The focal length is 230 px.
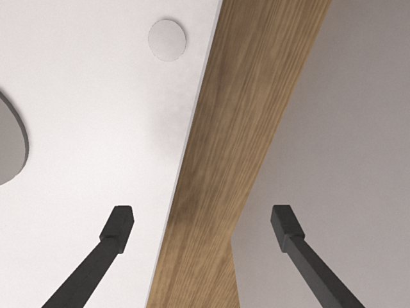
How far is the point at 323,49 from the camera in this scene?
0.699 m

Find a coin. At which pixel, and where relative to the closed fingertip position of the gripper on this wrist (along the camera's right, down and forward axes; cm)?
(166, 40), offset (-2.0, -9.7, 0.0)

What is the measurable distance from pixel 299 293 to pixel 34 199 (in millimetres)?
605

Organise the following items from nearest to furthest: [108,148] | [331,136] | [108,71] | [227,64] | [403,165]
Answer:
1. [108,71]
2. [108,148]
3. [403,165]
4. [331,136]
5. [227,64]

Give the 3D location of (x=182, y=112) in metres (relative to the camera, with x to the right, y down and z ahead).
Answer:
(-0.014, -0.027, 0.151)

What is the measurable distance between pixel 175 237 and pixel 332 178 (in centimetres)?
84.4

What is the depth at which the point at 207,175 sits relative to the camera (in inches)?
39.17

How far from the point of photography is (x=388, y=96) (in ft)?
1.432

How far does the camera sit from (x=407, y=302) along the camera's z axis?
32.9 centimetres

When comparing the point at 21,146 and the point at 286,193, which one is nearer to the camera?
the point at 21,146

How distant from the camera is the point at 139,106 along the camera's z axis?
149 mm

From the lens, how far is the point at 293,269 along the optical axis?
605mm

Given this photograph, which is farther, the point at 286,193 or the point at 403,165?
the point at 286,193

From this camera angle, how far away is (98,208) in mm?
186

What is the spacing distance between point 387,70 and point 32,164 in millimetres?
584

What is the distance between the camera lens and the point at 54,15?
0.412 feet

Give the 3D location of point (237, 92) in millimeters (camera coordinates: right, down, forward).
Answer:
(117, -221, 837)

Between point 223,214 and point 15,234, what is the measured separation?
95.6 centimetres
